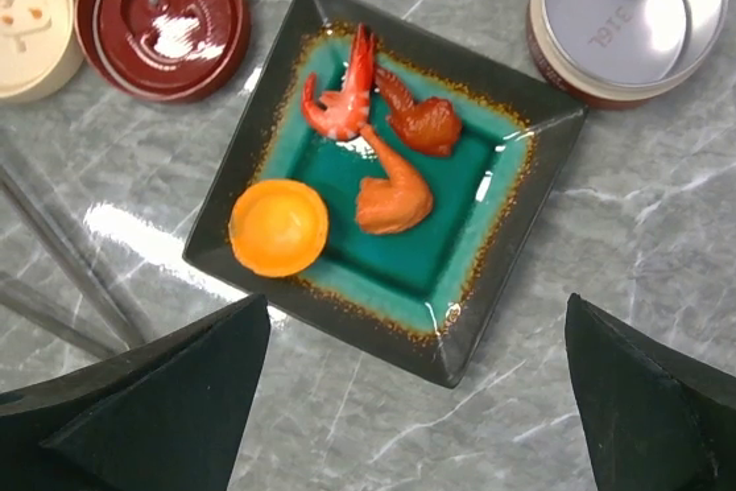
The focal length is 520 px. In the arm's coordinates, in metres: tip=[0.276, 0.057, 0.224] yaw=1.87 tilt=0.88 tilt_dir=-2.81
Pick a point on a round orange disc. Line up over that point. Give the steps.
Round orange disc: at (280, 217)
Going straight down, the gripper lands at: (439, 272)
Offset right in the picture ~ -0.101 m
Offset up in the picture ~ 0.036 m
Picture right, in the arm's axes = (cos(yaw), sin(yaw)) = (cos(1.87), sin(1.87)) = (-0.295, 0.956)
Picture up, in the arm's axes = (-sin(yaw), cos(yaw)) = (-0.956, -0.295)
Move = offset right * picture right + offset up * picture up = -0.101 * (-0.295, 0.956) + 0.036 * (-0.956, -0.295) = (-0.005, -0.107) m
New position = tip + move = (0.276, 0.057) + (-0.005, -0.107) = (0.271, -0.050) m
Distance to move = sqrt((-0.005)**2 + (-0.107)**2) = 0.107 m
Lined up already (within 0.02 m)? 0.107 >= 0.02, so no
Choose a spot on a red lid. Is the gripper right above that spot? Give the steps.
Red lid: at (162, 12)
Going straight down, the gripper lands at: (439, 272)
Offset right in the picture ~ -0.196 m
Offset up in the picture ~ 0.183 m
Picture right, in the arm's axes = (cos(yaw), sin(yaw)) = (cos(1.87), sin(1.87)) = (-0.295, 0.956)
Picture up, in the arm's axes = (-sin(yaw), cos(yaw)) = (-0.956, -0.295)
Move = offset right * picture right + offset up * picture up = -0.196 * (-0.295, 0.956) + 0.183 * (-0.956, -0.295) = (-0.117, -0.241) m
New position = tip + move = (0.276, 0.057) + (-0.117, -0.241) = (0.159, -0.184) m
Distance to move = sqrt((-0.117)**2 + (-0.241)**2) = 0.268 m
Lined up (within 0.02 m)? 0.268 >= 0.02, so no
